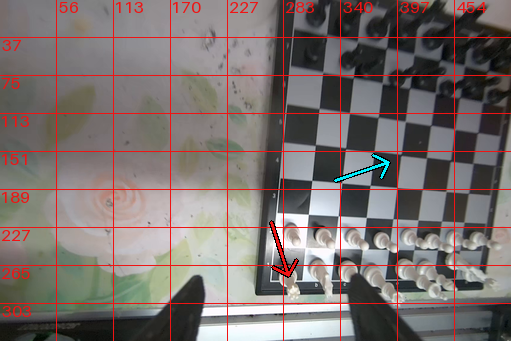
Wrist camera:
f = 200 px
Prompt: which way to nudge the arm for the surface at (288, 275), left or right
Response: Going by the photo, right.

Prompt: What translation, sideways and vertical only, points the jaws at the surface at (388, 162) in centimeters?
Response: It needs 11.8 centimetres to the right and 0.3 centimetres up.

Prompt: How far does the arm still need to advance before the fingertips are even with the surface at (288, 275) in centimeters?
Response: Close to 6.9 centimetres.

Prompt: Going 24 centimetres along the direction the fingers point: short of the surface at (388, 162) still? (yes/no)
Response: no

